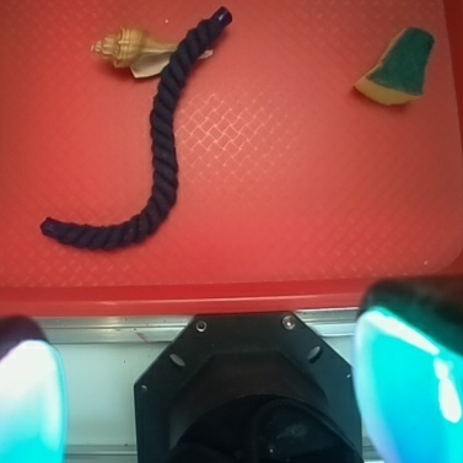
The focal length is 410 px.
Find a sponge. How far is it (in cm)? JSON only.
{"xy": [399, 66], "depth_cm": 29.1}
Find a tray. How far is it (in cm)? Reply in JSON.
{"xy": [332, 267], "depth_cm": 29.1}
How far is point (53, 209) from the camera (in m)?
0.29
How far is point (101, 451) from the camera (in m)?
0.29
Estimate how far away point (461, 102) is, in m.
0.30
